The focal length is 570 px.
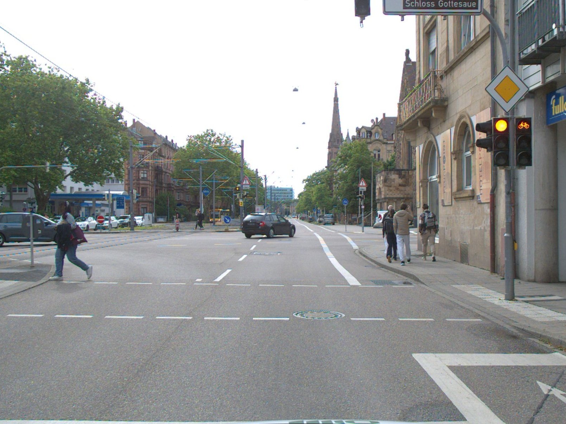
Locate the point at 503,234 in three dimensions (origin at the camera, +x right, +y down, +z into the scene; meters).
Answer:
(5.05, 0.49, 12.88)

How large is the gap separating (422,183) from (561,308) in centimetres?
1245

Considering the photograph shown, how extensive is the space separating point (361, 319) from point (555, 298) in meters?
3.95

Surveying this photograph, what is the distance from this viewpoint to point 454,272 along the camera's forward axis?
13.7 metres

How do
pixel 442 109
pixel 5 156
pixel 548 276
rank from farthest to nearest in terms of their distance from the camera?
pixel 5 156 → pixel 442 109 → pixel 548 276

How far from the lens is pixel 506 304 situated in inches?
371

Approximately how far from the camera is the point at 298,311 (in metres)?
8.67

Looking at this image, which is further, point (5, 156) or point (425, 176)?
point (5, 156)

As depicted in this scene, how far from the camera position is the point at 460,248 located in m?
16.4

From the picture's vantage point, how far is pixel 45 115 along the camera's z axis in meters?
67.1

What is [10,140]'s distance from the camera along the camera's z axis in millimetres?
66978

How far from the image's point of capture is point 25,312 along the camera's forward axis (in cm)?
842

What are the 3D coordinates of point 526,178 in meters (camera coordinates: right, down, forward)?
(5.29, -0.70, 12.21)

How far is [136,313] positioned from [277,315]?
6.76ft

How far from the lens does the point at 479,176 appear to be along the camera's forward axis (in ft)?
47.8

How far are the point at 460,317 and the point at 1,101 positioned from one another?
71702 mm

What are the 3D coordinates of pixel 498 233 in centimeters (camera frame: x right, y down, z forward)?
(508, 48, 1330)

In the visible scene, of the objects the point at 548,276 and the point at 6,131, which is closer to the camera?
the point at 548,276

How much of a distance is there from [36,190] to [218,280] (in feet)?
232

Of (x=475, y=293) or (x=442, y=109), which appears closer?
(x=475, y=293)

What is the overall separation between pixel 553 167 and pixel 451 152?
5.26 meters

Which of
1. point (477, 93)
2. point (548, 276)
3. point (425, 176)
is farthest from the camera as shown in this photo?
point (425, 176)

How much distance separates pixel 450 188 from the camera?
17261 mm
